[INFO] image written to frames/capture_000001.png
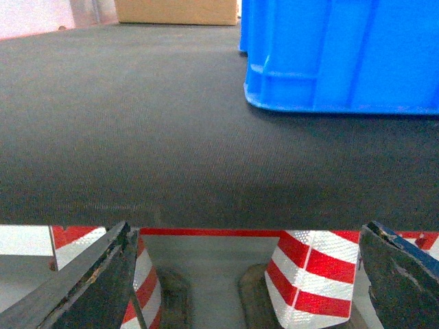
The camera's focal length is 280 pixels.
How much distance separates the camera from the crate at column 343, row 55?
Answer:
~19.2 cm.
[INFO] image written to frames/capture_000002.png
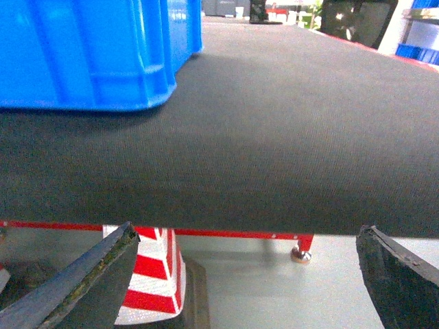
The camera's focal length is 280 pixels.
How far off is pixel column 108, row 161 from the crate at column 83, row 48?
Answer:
~7.5 cm.
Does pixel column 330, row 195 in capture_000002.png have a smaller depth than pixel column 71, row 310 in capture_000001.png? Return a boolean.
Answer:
False
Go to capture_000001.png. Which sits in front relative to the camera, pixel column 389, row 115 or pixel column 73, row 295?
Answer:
Pixel column 73, row 295.
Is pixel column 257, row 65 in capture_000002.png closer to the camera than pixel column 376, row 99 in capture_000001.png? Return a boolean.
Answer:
False
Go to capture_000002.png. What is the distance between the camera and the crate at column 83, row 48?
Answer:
~17.7 cm.
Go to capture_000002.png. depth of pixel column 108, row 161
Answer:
~18.4 cm.
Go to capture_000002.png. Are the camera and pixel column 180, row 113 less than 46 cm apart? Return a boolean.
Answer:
True
